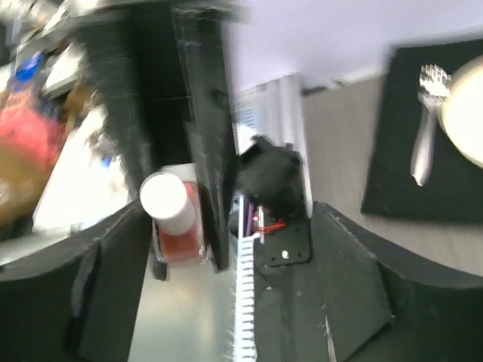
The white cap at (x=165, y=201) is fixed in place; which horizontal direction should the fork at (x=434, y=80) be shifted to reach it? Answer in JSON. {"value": "left"}
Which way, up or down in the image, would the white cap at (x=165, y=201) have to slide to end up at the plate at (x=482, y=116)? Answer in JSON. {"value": "up"}
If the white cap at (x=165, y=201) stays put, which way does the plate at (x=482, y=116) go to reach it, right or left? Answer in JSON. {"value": "left"}
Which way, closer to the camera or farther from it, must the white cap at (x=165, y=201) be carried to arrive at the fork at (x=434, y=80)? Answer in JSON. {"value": "farther"}
